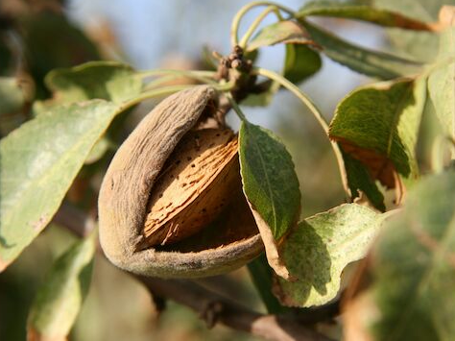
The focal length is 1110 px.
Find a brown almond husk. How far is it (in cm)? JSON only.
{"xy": [178, 203], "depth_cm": 24.5}
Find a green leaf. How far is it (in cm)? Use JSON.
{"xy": [269, 187], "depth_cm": 24.1}
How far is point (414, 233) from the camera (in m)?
0.197
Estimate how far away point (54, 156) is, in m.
0.272
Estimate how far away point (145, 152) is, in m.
0.248
